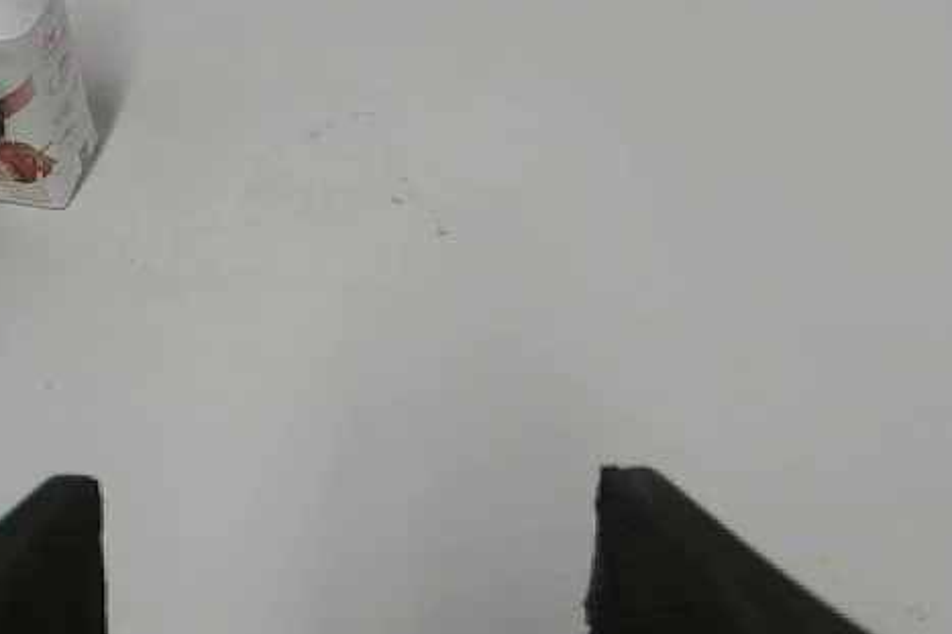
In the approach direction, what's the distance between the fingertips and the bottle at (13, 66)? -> 12.5 inches.
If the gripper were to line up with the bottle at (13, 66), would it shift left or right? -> Left.
